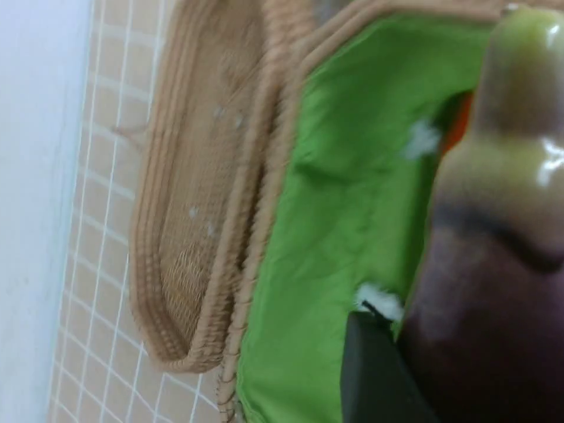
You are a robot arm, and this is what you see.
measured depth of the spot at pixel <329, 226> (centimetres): 29.0
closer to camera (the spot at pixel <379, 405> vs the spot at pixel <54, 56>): spot at pixel <379, 405>
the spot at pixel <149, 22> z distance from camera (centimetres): 46.6
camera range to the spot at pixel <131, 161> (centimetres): 50.0
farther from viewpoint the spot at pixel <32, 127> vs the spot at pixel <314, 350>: spot at pixel <32, 127>
